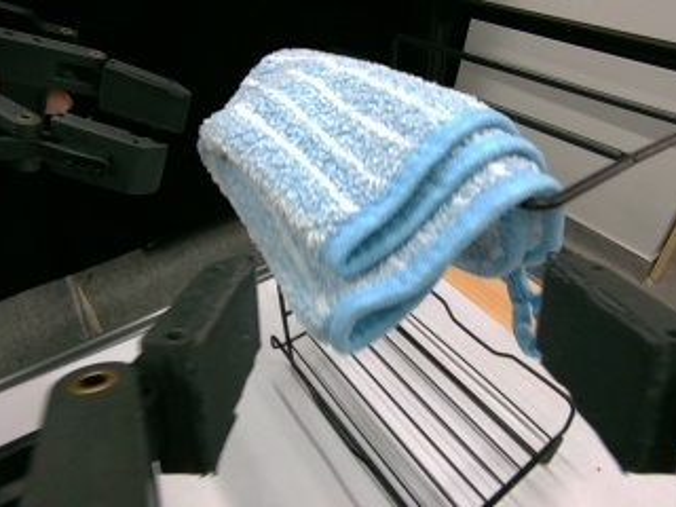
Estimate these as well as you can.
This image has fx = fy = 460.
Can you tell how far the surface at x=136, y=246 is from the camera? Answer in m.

Roughly 1.467 m.

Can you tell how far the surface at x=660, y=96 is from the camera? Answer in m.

Roughly 1.111 m.

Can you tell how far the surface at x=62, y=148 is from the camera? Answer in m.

Roughly 0.184 m.

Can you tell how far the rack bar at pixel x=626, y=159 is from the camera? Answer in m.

Roughly 0.151 m.

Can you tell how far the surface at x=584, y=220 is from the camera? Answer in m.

Roughly 1.419 m.

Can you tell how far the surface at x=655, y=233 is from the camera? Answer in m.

Roughly 1.250 m.

